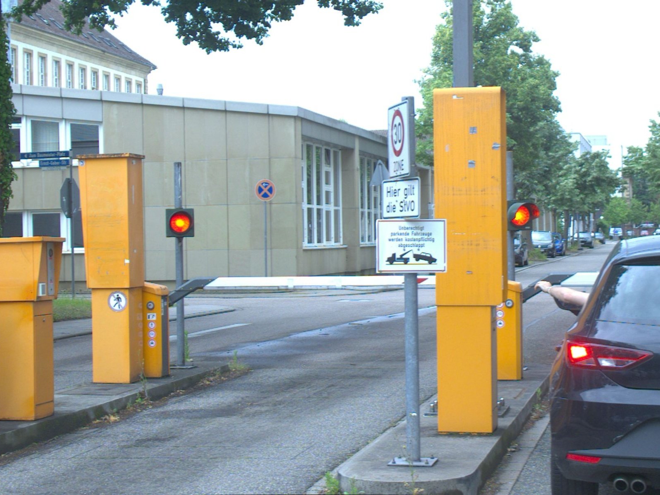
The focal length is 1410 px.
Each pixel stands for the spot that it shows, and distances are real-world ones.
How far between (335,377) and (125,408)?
131 inches

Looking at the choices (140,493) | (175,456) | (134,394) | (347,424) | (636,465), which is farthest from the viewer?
(134,394)

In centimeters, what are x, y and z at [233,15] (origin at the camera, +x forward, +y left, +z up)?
(2704, 185, 441)

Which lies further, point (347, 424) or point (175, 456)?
point (347, 424)

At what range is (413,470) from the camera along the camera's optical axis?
24.7 feet

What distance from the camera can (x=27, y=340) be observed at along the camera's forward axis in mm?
10209

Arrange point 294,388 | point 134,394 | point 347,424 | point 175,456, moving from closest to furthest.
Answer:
1. point 175,456
2. point 347,424
3. point 134,394
4. point 294,388

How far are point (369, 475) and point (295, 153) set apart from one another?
31.3m

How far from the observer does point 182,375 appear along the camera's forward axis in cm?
1374

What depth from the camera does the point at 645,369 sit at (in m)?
6.56

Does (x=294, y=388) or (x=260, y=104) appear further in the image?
(x=260, y=104)

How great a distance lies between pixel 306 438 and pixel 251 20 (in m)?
17.4

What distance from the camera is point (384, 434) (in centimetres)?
1026

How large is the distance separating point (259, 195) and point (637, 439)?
33.0 metres

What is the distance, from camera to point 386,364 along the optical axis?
15.5m

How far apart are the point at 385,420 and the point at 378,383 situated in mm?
2699

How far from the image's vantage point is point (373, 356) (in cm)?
1654

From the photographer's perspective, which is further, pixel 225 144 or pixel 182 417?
pixel 225 144

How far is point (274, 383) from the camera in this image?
13831 mm

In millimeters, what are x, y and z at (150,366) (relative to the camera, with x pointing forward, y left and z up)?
(13104, 1667, -1094)

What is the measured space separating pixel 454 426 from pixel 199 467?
167 centimetres

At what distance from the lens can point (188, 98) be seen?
39604mm

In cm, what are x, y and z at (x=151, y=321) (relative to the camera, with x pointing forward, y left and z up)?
(1314, 166, -69)
